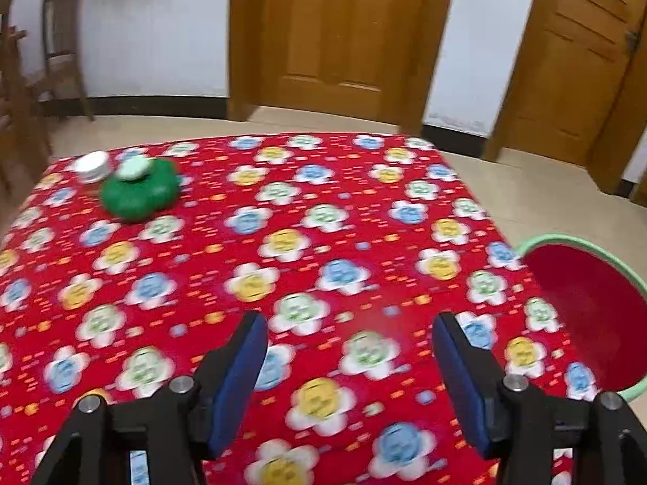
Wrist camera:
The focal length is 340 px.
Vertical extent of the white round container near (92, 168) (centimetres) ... 4
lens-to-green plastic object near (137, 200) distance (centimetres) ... 28
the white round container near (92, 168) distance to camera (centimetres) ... 28
